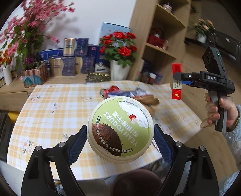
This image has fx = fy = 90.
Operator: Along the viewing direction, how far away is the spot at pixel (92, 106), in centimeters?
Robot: 44 centimeters, roughly.
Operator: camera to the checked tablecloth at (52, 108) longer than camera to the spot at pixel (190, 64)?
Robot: no
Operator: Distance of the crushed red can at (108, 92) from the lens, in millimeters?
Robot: About 465 millimeters from the camera.
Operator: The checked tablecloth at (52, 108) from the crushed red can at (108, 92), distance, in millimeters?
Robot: They're about 289 millimeters apart.
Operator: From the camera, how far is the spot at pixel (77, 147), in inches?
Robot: 3 inches from the camera.
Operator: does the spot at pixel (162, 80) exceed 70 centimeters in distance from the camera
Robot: yes
